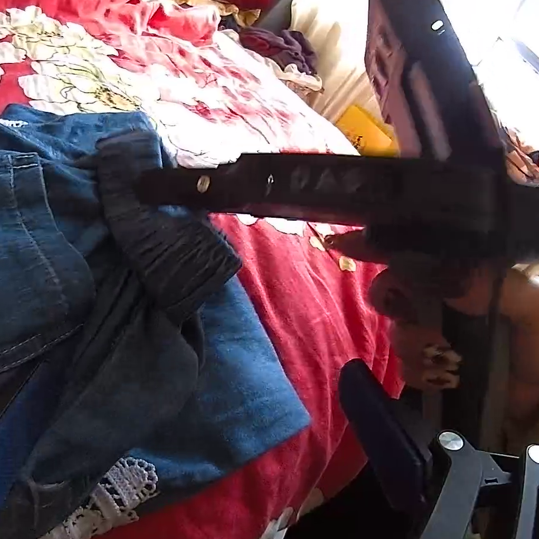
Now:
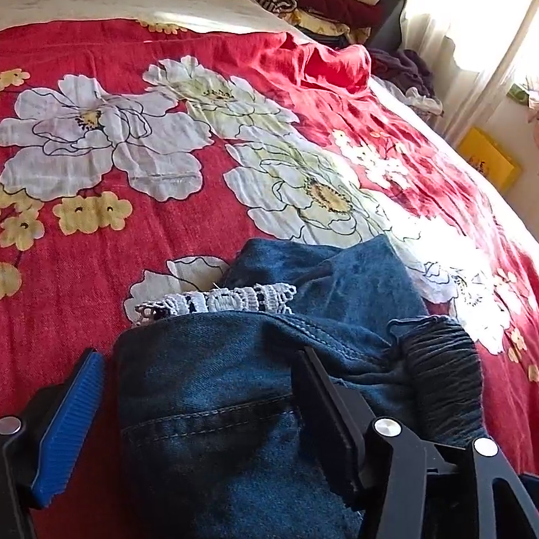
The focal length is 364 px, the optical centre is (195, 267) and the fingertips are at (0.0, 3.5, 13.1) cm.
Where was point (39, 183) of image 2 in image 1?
out of view
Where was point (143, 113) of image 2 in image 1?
out of view
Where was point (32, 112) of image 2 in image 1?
out of view
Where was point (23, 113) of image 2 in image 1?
out of view
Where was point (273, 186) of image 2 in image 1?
[62, 89]
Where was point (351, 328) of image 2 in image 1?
[64, 143]
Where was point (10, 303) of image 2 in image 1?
out of view
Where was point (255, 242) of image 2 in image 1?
[11, 105]
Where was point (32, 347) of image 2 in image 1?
out of view
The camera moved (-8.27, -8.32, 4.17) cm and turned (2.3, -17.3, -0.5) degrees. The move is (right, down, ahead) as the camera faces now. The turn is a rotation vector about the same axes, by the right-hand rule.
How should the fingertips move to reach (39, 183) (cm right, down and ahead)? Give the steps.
Match in image 1: out of view, so can't triangulate
Depth ≈ 20.1 cm
Right of the camera ≈ -9.4 cm
Down from the camera ≈ -5.0 cm
From the fingertips = (right, down, depth) - fingertips = (-9.4, -5.0, 20.1) - (0.0, 3.5, 13.1) = (-9.4, -8.5, 7.0) cm
Would closing now pinch that exact spot? no
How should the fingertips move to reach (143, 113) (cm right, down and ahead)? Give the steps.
Match in image 1: out of view, so can't triangulate
Depth ≈ 26.7 cm
Right of the camera ≈ -4.1 cm
Down from the camera ≈ -12.1 cm
From the fingertips = (right, down, depth) - fingertips = (-4.1, -12.1, 26.7) - (0.0, 3.5, 13.1) = (-4.1, -15.6, 13.6) cm
Would closing now pinch that exact spot? no
